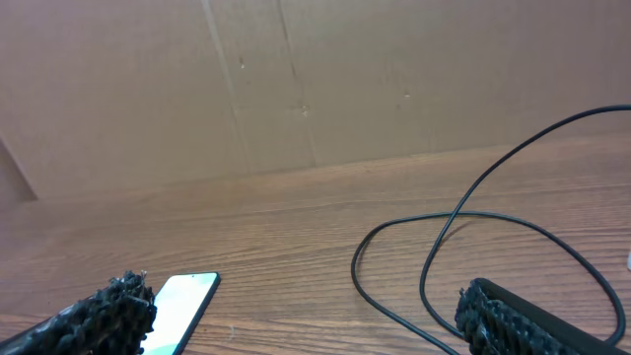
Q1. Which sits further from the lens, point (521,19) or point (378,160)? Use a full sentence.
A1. Of point (378,160) and point (521,19), the one sitting further away is point (378,160).

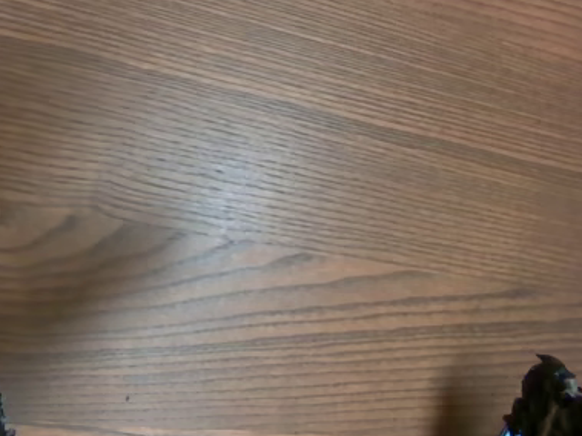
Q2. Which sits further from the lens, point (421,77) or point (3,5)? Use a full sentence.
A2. Of point (3,5) and point (421,77), the one sitting further away is point (421,77).

